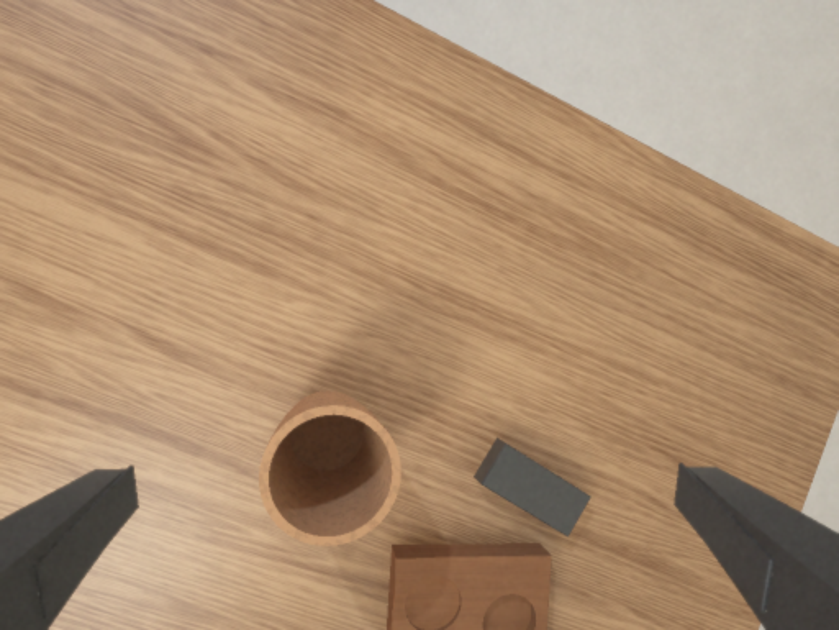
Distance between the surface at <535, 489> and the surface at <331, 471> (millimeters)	117
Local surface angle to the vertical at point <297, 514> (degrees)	2
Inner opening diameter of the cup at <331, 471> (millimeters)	52
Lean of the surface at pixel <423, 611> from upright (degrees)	90
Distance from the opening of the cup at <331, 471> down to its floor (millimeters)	81
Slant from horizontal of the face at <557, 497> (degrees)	0
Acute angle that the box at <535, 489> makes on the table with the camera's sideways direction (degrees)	33
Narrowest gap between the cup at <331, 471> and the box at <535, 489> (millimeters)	65
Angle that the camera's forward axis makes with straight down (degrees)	11
